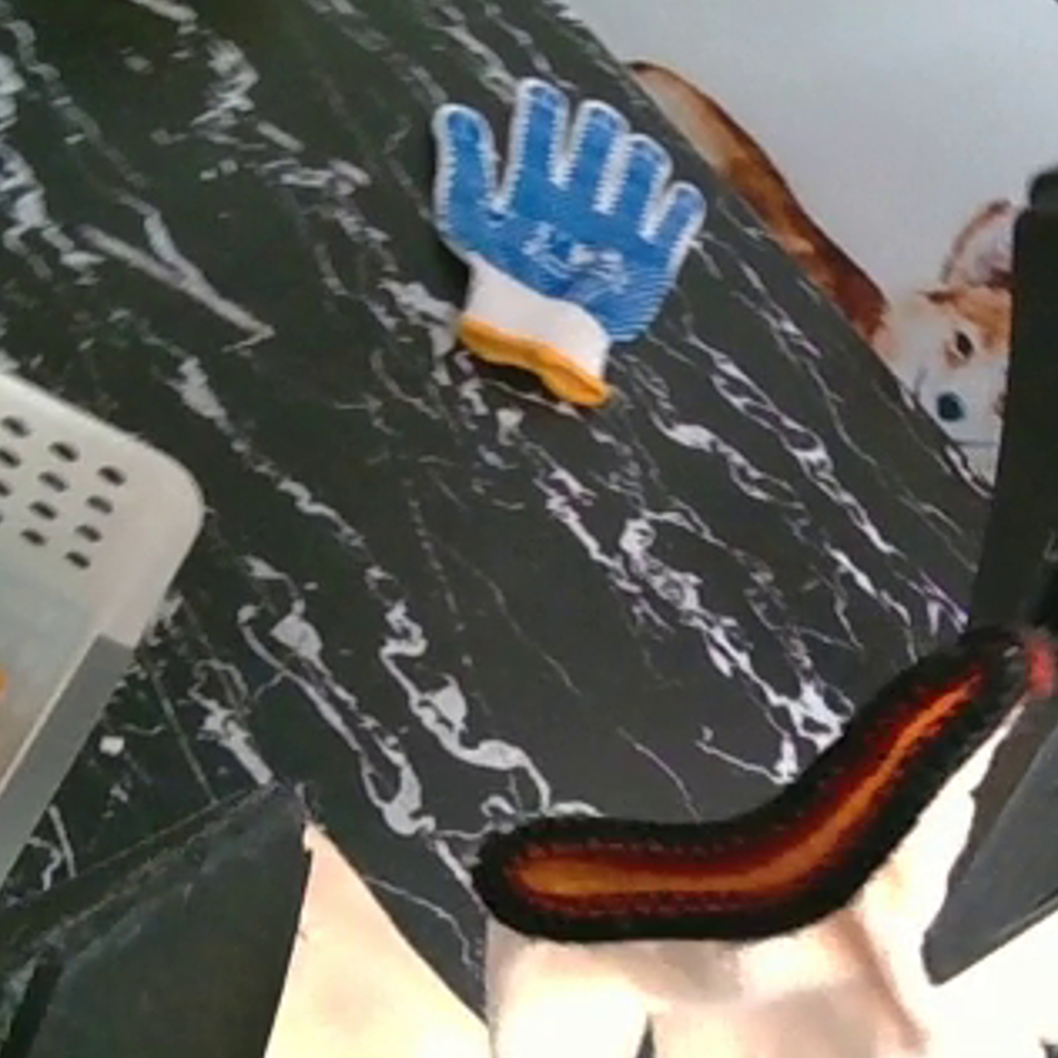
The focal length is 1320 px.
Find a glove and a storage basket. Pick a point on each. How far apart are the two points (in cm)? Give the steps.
Glove: at (577, 239), depth ~ 67.1 cm
Storage basket: at (11, 523), depth ~ 42.0 cm
Difference across the image ~ 23.3 cm
Depth difference = 67.1 - 42.0 = 25.1 cm
Straight-line distance = sqrt(difference across the image**2 + depth difference**2) = sqrt(23.3**2 + 25.1**2) = 34.2 cm
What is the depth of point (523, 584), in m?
0.555
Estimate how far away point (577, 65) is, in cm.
75.2
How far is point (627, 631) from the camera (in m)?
0.574
